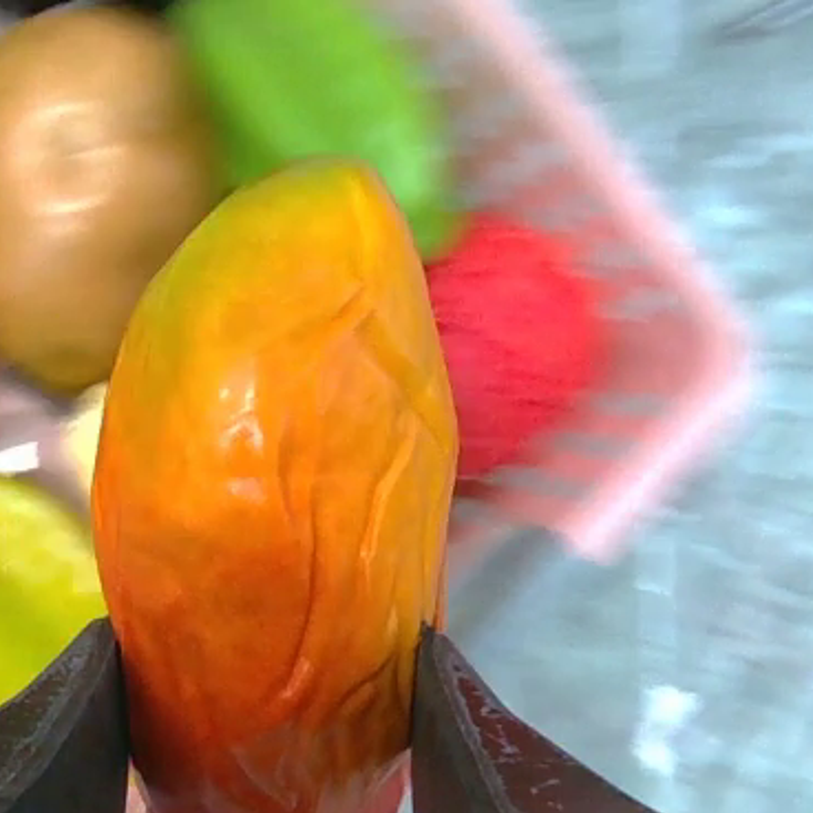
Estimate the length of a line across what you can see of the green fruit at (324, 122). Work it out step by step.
True size ≈ 4.8 cm
Edge pixels: (224, 158), (430, 85)
Size in pixels = √((430 - 224)² + (158 - 85)²) = 219 px
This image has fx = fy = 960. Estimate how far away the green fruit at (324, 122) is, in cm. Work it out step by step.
Distance = focal length × true size / size in pixels = 960 × 4.8 / 219 = 21.0 cm
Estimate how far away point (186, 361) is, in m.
0.12
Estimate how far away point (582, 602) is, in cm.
30.7
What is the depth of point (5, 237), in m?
0.21
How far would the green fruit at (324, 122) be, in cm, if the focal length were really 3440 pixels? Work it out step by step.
Distance = focal length × true size / size in pixels = 3440 × 4.8 / 219 = 75.4 cm
